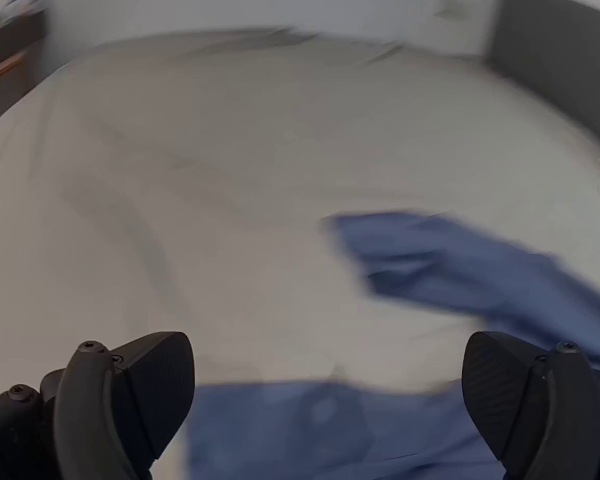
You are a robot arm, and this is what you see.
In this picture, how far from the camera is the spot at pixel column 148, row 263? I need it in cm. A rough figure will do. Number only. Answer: 29
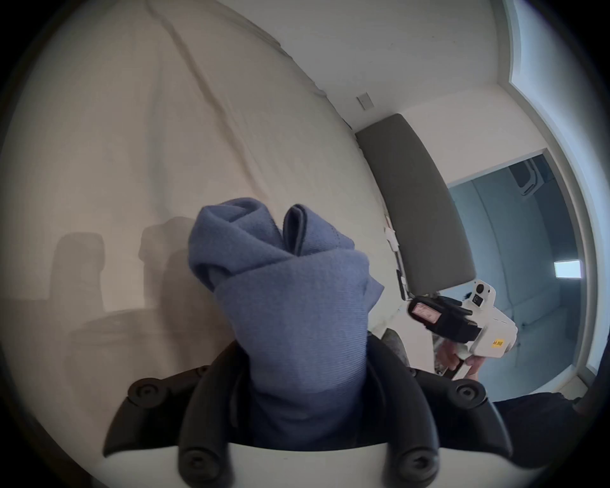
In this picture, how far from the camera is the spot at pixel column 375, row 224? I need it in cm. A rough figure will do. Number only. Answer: 74
